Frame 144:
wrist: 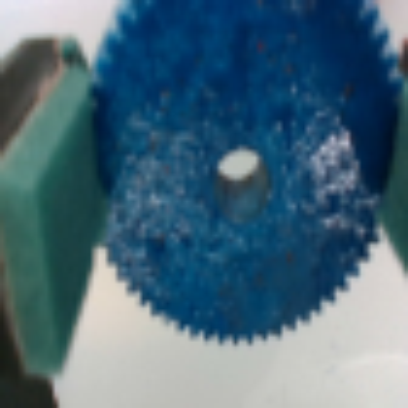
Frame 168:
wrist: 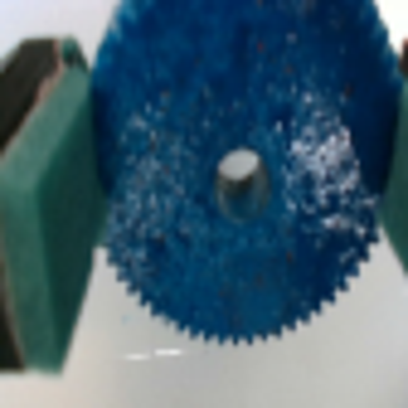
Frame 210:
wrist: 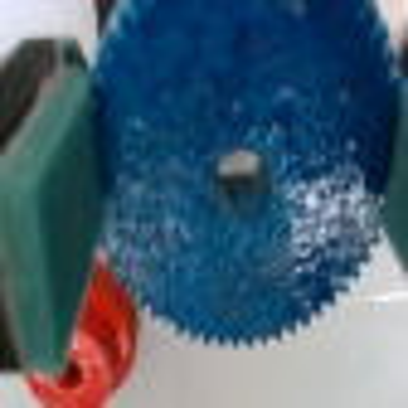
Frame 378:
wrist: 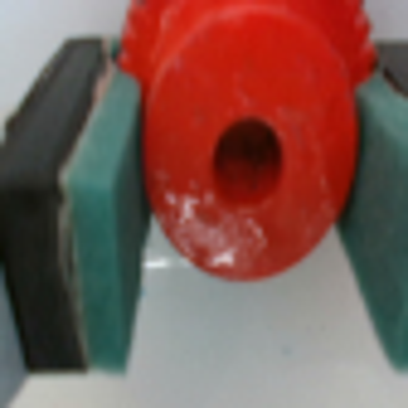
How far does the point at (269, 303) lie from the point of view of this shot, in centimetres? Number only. 34.5
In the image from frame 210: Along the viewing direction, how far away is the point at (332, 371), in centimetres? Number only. 33.8
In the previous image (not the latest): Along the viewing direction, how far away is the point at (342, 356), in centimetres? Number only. 33.5
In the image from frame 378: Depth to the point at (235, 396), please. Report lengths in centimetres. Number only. 37.9
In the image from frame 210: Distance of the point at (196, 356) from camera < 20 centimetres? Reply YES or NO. NO
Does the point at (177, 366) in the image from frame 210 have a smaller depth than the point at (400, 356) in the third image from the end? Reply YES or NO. NO
